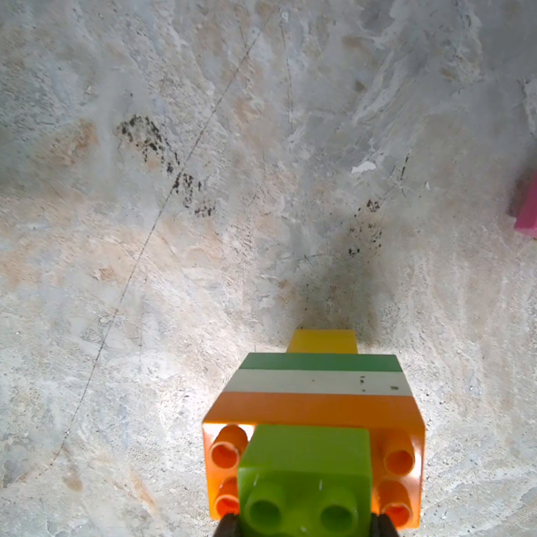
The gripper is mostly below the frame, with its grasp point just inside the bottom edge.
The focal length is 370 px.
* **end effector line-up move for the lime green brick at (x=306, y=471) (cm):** 0.1 to the left and 2.2 up
